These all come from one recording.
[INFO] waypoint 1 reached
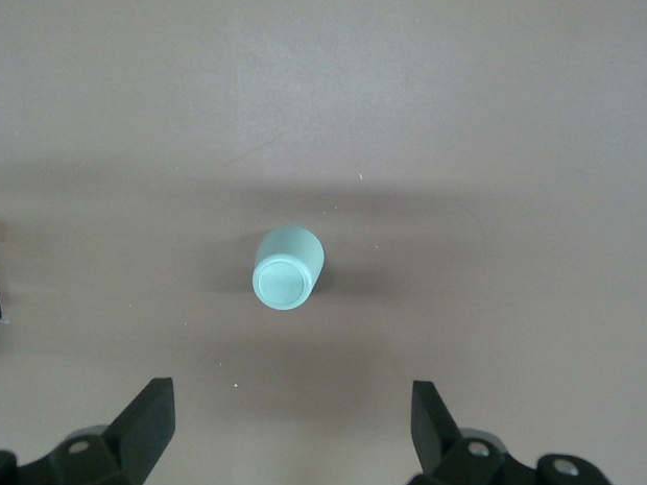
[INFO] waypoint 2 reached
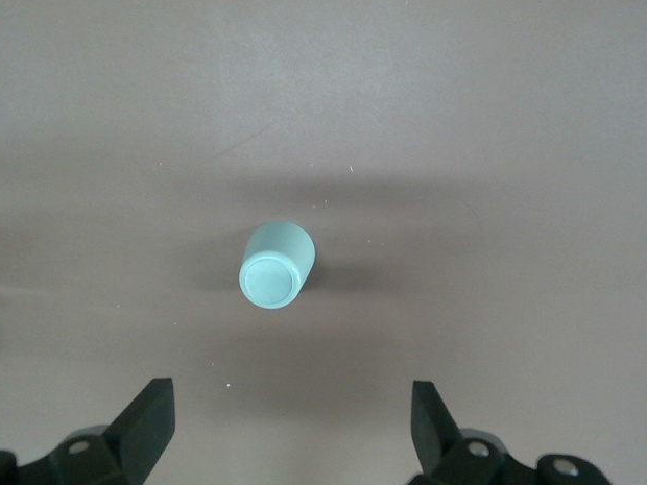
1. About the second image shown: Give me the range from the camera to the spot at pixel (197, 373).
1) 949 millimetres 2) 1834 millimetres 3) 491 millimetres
3
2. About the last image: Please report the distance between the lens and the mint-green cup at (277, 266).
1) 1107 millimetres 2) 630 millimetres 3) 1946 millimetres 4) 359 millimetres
4
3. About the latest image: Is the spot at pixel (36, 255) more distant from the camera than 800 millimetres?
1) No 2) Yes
1
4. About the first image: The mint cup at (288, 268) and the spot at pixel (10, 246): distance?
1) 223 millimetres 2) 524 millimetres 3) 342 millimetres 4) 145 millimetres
3
